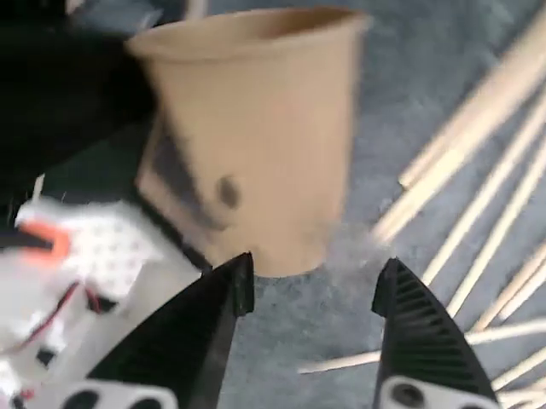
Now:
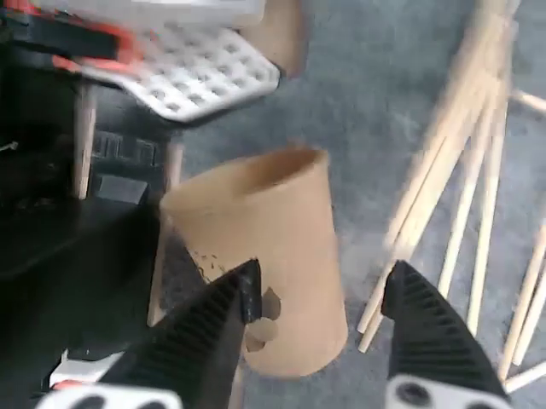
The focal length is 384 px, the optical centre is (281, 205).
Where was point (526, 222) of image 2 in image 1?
out of view
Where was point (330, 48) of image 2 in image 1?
out of view
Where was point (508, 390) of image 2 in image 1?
[486, 338]
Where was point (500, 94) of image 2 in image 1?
out of view
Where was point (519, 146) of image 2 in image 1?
out of view
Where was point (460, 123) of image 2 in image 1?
out of view
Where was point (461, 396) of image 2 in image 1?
on the gripper
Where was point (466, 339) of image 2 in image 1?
on the gripper
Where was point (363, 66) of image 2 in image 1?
out of view
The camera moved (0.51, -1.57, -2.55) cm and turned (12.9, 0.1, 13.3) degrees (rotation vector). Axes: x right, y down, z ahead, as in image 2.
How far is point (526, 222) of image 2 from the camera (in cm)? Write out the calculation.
Match in image 1: out of view, so can't triangulate
Depth by eye: about 23.7 cm
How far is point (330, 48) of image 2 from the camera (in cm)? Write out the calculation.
Match in image 1: out of view, so can't triangulate
Depth by eye: about 19.9 cm
